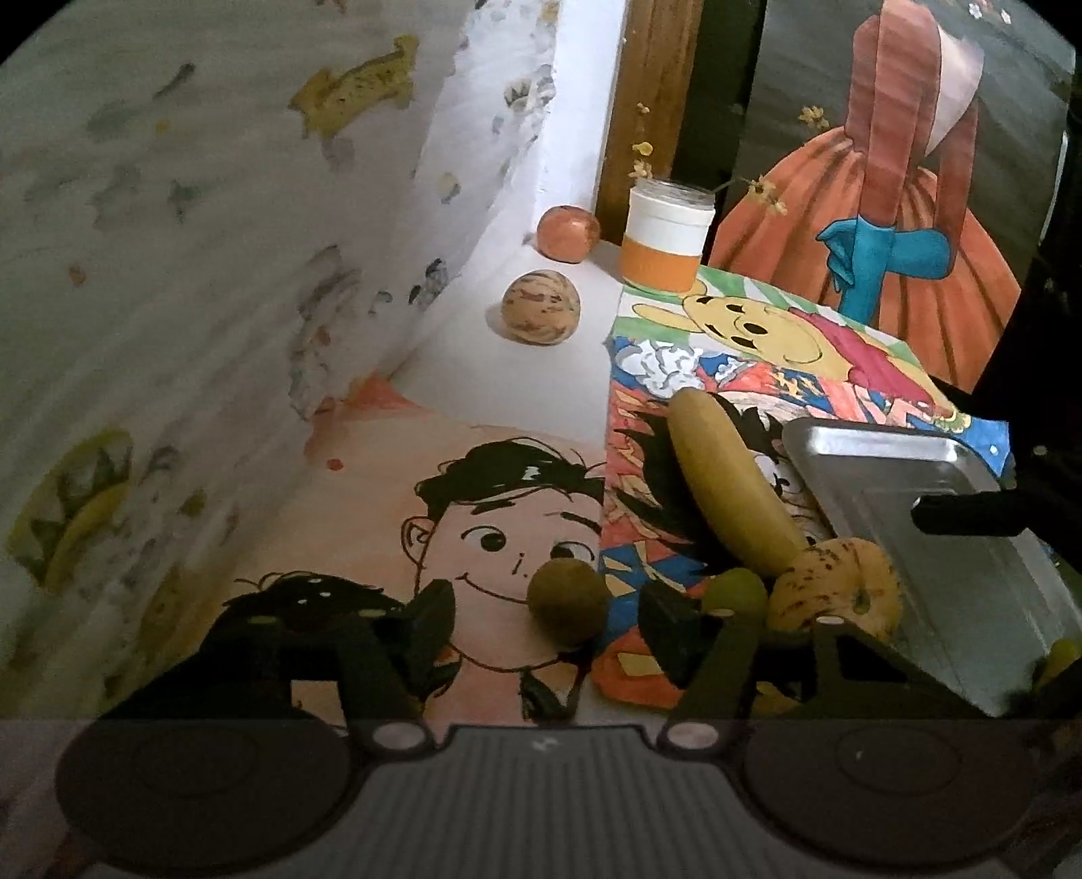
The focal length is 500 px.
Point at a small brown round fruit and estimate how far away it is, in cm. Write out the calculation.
Position in the image: (566, 600)
Endpoints: (542, 629), (601, 574)
Apparent size = √((601 - 542)² + (629 - 574)²) = 81 px
Actual size ≈ 2.7 cm
Depth = focal length · actual size / apparent size = 500 · 2.7 / 81 = 16.7 cm
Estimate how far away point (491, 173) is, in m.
0.26
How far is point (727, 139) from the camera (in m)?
0.59
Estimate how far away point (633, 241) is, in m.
0.44
